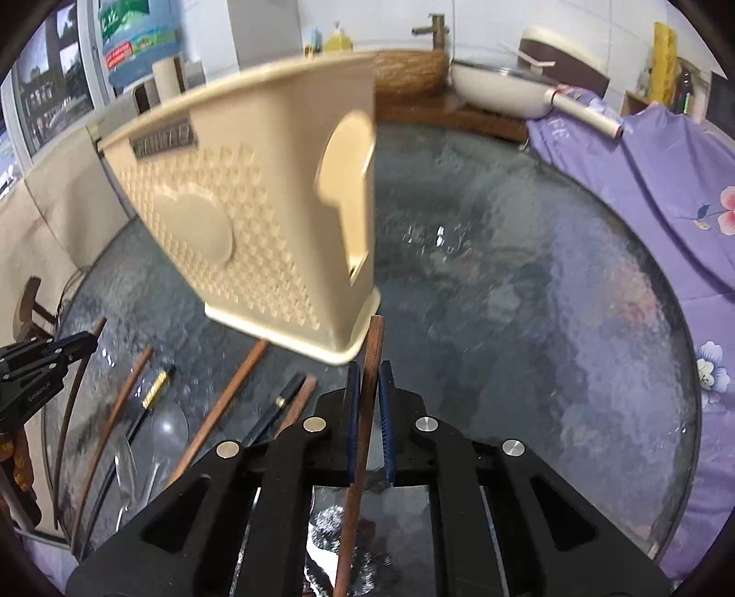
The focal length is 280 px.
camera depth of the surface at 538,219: 25.5 centimetres
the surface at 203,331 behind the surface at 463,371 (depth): 3.2 centimetres
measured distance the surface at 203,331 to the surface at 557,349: 26.2 centimetres
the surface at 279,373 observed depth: 16.8 centimetres
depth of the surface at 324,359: 17.0 centimetres
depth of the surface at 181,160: 7.8 centimetres
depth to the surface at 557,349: 16.2 centimetres
